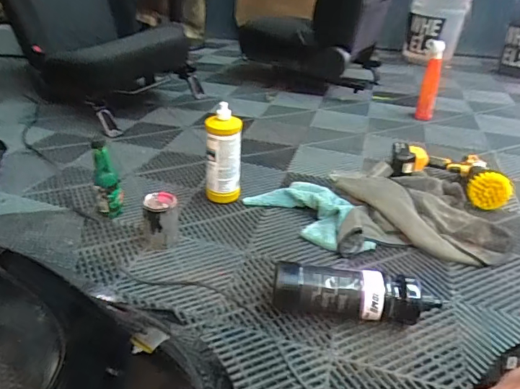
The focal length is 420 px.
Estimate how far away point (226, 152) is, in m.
0.966
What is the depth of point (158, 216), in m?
0.846
